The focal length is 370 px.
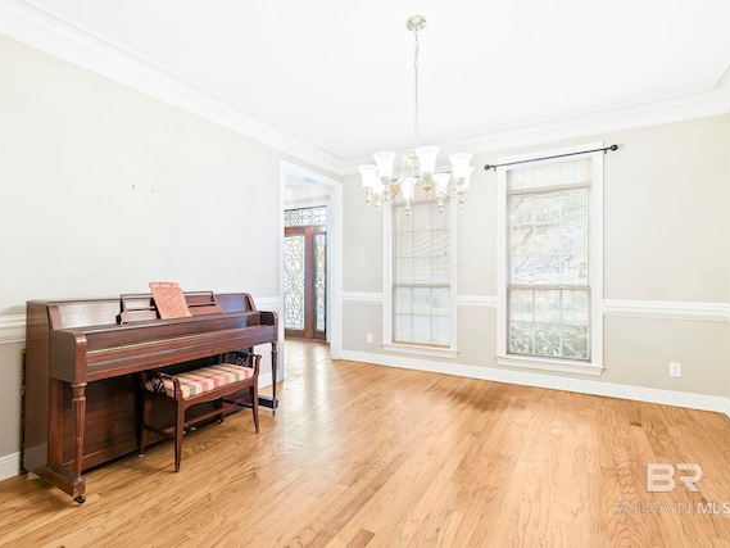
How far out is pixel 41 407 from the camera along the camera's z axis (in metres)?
2.11

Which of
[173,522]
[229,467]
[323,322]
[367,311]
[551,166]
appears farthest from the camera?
[323,322]

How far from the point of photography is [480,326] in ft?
14.1

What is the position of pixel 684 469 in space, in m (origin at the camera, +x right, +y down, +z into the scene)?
(1.98, 1.21, 2.30)

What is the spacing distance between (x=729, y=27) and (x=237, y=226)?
3.97 meters

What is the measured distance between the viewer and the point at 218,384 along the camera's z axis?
2531mm

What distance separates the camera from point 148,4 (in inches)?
85.3

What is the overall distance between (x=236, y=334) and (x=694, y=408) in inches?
158

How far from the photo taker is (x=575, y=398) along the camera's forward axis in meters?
3.61

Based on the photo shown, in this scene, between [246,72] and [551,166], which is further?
[551,166]

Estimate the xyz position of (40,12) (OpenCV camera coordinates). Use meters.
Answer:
(-1.95, -1.57, 2.21)

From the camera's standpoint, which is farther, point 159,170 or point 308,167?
point 308,167

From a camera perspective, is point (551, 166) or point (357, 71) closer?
point (357, 71)

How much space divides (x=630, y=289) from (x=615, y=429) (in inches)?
56.0

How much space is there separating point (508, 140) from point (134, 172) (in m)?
3.65

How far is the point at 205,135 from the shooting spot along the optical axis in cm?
334

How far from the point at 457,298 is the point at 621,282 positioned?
1.63m

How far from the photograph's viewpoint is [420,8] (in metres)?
2.18

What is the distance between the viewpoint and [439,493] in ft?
6.69

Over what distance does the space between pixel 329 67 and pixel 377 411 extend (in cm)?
285

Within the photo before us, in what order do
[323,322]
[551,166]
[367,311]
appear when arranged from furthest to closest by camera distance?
[323,322], [367,311], [551,166]

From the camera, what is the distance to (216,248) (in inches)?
135

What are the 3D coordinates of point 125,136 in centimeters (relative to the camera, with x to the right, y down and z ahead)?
(-179, -102, 274)
